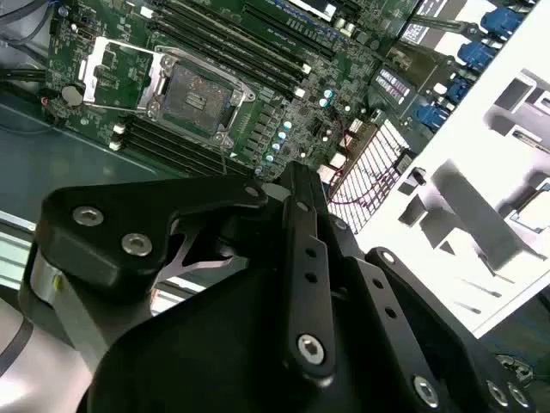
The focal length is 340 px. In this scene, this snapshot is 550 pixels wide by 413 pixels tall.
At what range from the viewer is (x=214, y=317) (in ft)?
0.232

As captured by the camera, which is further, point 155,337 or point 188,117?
point 188,117

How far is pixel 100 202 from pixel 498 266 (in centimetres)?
30.6

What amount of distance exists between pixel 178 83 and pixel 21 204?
17.0 centimetres

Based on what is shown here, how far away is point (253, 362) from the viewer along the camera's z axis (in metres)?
0.066

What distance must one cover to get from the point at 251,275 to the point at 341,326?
2.6 centimetres

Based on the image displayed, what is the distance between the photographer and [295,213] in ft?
0.390

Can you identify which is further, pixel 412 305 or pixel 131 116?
pixel 131 116

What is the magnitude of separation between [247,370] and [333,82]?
1.011 feet

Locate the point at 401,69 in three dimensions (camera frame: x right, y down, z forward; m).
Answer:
(0.098, -0.103, 0.259)

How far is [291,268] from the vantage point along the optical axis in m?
0.084

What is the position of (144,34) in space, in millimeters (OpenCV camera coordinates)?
(-119, -155, 311)

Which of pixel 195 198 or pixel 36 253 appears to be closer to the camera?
pixel 36 253

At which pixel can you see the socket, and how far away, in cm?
(193, 95), 33.6 cm

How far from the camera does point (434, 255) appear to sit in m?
0.457

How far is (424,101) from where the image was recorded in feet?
0.739

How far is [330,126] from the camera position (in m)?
0.347

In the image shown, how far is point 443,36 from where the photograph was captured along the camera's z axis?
305 mm
